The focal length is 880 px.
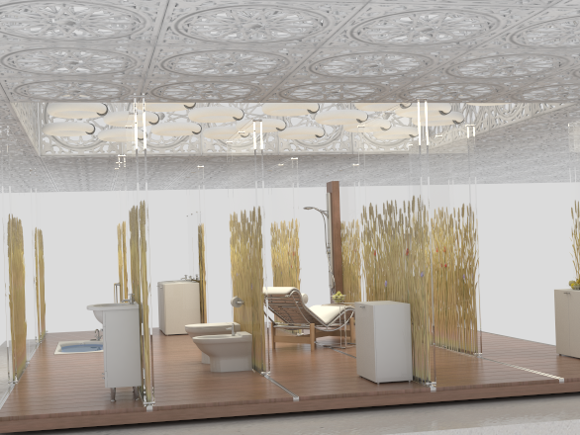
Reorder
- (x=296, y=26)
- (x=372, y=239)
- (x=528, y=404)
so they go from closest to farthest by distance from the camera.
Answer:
(x=296, y=26) → (x=528, y=404) → (x=372, y=239)

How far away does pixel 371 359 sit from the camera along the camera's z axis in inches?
321

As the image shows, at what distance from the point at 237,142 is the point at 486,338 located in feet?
14.4

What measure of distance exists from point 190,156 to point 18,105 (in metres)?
4.56

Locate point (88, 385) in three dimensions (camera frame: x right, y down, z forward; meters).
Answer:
(-1.98, 1.65, 8.55)

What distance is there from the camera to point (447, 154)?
10.4 meters

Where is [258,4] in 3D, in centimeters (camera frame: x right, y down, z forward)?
(-19, -132, 548)

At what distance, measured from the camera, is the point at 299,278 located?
12.8 meters

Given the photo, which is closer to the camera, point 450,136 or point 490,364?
point 490,364

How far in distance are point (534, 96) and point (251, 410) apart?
15.1 feet

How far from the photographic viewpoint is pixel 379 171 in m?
8.95

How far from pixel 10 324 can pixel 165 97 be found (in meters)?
2.86

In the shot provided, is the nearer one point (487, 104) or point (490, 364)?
point (490, 364)

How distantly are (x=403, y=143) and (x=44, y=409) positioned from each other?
13.1 ft

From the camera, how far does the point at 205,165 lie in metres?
15.4

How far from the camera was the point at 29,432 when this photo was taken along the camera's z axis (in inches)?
280

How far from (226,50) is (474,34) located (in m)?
1.84

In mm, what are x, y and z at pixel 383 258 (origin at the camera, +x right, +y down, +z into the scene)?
(945, 417, 8885)

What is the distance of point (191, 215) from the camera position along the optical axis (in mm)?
14355

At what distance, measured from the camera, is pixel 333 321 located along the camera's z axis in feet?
37.0

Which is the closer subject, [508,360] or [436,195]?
[508,360]

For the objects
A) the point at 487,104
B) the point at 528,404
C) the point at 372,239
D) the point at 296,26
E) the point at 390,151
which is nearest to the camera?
the point at 296,26

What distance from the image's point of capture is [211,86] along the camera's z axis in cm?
811
